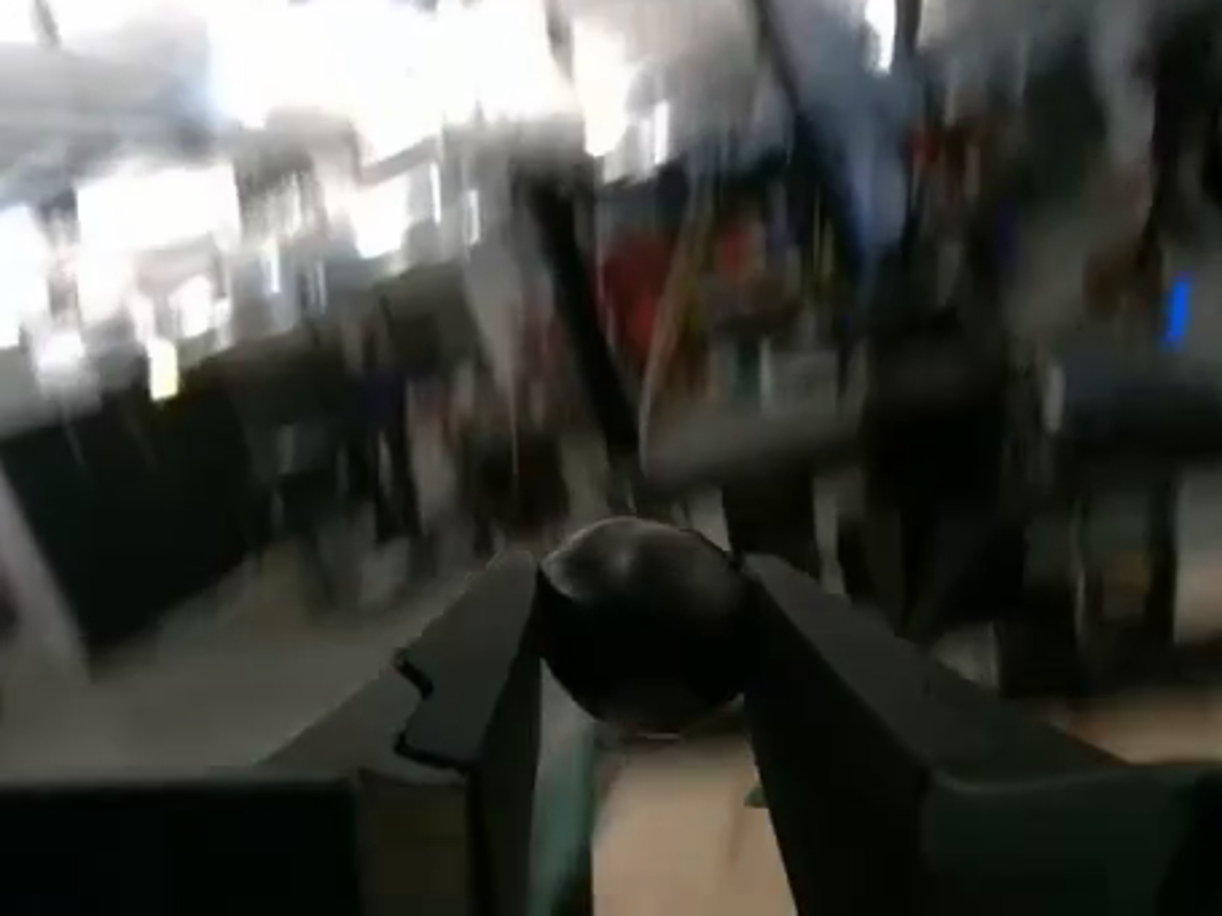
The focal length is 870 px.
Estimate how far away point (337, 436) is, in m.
3.800
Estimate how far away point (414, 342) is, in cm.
380.0
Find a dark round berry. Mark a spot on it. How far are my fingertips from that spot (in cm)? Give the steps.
Where the fingertips would meet: at (639, 593), depth ≈ 11.0 cm
Dark round berry: at (637, 619), depth ≈ 9.5 cm
Ahead = object depth - fingertip depth = 9.5 - 11.0 = -1.5 cm
Right of the fingertips ≈ -0.1 cm
Down from the fingertips ≈ 0.0 cm
Distance = sqrt(ahead^2 + right^2 + down^2) = sqrt((-1.5)^2 + (-0.1)^2 + 0.0^2) = 1.5 cm
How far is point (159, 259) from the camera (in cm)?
362.3
